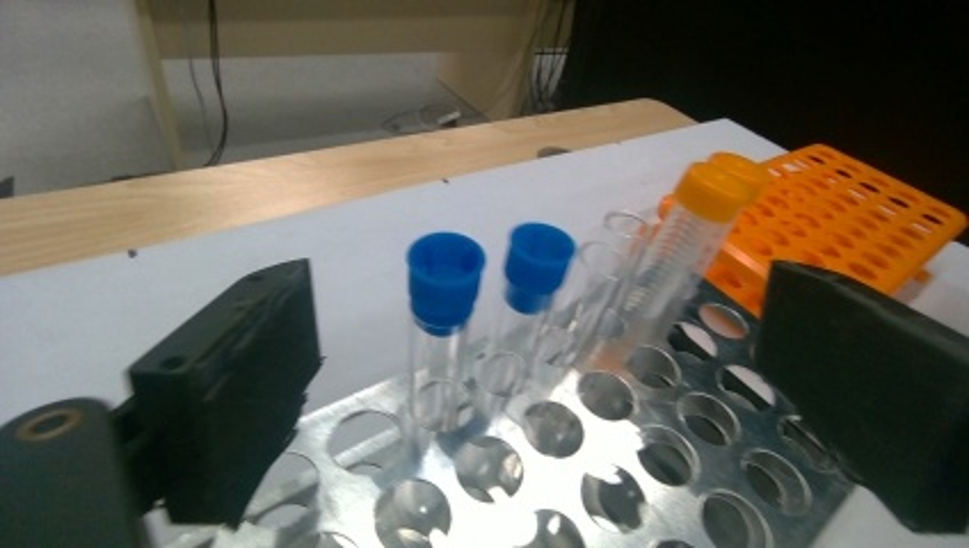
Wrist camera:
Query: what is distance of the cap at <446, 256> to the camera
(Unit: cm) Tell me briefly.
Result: Along the camera's viewing axis, the cap at <446, 256> is 10.5 cm out.
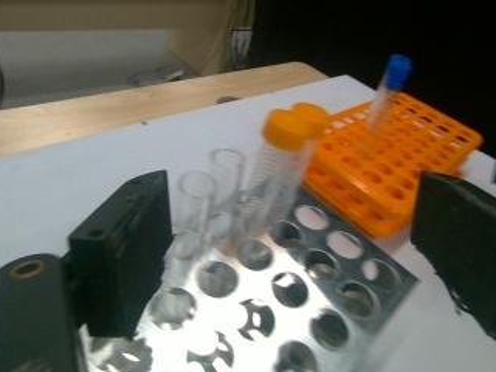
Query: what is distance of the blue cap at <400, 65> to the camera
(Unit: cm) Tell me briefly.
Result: Along the camera's viewing axis, the blue cap at <400, 65> is 26.7 cm out.
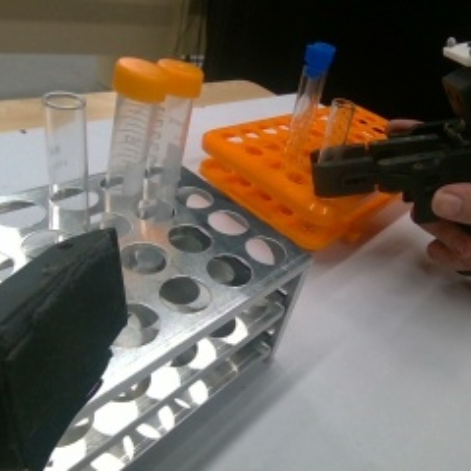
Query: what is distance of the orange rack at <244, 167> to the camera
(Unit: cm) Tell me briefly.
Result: Along the camera's viewing axis, the orange rack at <244, 167> is 31.2 cm out.
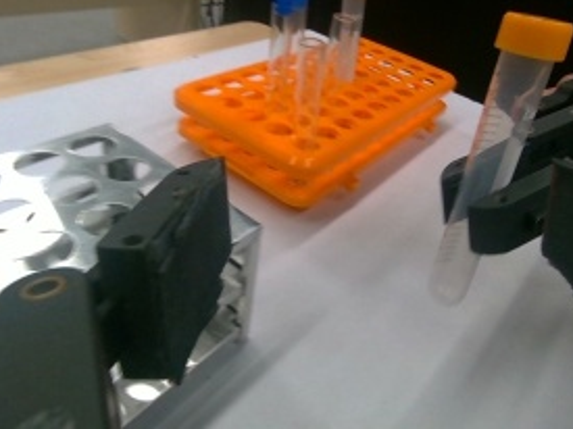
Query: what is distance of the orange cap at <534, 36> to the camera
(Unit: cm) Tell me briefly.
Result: Along the camera's viewing axis, the orange cap at <534, 36> is 13.6 cm out.
